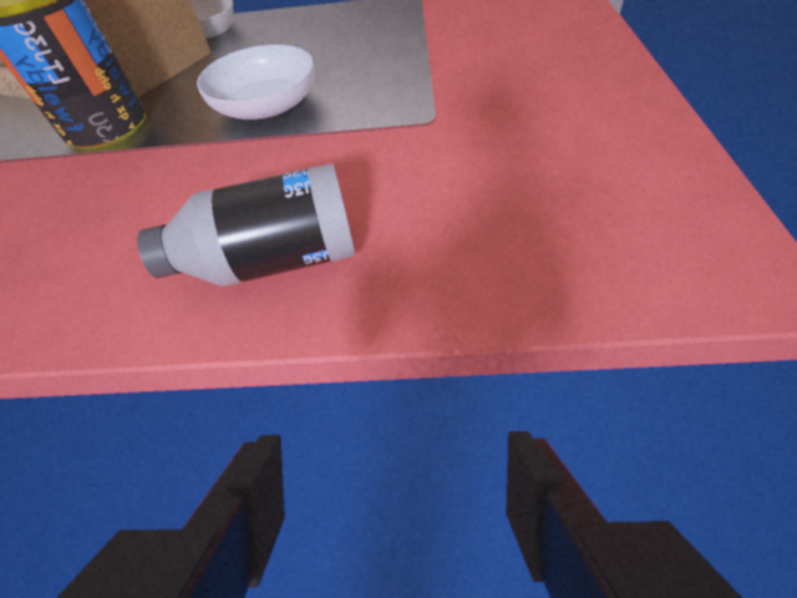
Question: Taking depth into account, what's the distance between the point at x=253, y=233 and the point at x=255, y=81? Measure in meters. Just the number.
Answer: 0.26

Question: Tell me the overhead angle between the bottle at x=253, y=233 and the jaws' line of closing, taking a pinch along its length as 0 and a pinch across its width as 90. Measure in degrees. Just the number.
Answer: 12

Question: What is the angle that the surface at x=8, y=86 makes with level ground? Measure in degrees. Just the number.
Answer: 90

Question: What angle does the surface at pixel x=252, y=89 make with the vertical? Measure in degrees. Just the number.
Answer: 89

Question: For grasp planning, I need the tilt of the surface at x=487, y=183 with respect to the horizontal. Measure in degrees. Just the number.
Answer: 0

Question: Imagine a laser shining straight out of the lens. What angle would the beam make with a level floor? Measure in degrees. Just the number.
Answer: 52

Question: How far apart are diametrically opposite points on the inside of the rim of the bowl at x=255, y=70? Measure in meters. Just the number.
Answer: 0.10

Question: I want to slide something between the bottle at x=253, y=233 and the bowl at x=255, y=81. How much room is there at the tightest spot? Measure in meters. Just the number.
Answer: 0.12

